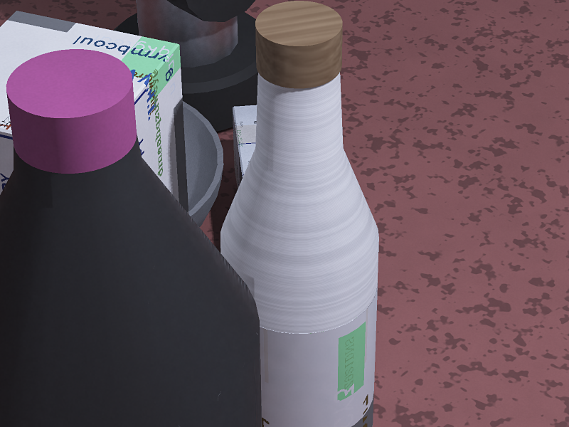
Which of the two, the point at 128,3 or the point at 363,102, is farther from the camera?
the point at 128,3

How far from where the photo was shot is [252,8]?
3.361ft

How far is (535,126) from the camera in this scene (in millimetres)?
922

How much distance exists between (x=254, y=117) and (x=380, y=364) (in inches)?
6.38

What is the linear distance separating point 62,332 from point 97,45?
0.223 metres

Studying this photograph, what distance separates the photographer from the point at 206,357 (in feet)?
1.370

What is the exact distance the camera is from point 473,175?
88.6 centimetres

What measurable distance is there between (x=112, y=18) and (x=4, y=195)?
618 millimetres

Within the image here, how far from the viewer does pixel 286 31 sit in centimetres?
56.4

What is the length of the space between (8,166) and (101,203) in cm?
18.2

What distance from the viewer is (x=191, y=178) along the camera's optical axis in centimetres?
85.1

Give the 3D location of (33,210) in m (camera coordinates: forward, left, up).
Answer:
(0.400, 0.061, 0.001)

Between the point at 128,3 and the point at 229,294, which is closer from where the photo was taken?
the point at 229,294

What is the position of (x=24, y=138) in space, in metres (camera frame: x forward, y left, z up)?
(0.391, 0.061, 0.018)

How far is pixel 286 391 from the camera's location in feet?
2.080

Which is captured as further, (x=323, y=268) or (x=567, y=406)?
(x=567, y=406)

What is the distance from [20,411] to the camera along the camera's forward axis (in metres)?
0.408

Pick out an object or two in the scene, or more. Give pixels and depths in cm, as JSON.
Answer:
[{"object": "bottle", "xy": [306, 230], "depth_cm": 59.5}]
